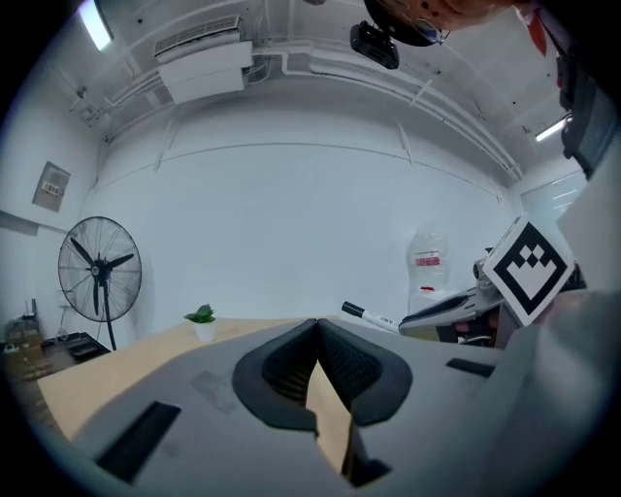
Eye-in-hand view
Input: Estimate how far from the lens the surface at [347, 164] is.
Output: 1114 millimeters
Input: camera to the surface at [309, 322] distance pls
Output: 103 millimeters
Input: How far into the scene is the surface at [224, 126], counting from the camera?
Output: 1046 millimeters
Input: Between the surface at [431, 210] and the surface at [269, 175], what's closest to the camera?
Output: the surface at [269, 175]
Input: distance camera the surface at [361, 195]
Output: 1079 millimeters
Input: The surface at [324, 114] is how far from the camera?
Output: 1203 millimeters
